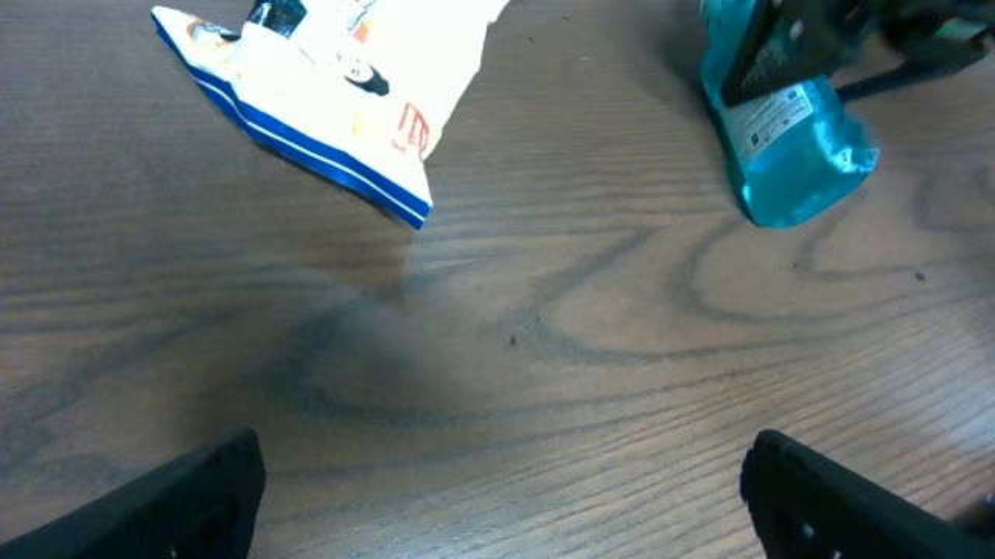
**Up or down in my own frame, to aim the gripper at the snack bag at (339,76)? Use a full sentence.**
To aim directly at the snack bag at (339,76), the end effector must shift, in its own frame, up.

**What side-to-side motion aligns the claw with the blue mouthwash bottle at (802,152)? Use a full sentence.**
Relative to the jaws, the side-to-side position of the blue mouthwash bottle at (802,152) is 16.3 centimetres right.

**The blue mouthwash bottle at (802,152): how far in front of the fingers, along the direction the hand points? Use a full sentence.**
The gripper's remaining advance to be level with the blue mouthwash bottle at (802,152) is 20.4 centimetres.

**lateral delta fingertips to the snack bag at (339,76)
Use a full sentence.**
Centering the tool tip on the snack bag at (339,76) calls for a sideways translation of 6.6 centimetres left.

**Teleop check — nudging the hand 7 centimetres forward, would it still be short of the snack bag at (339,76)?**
Yes

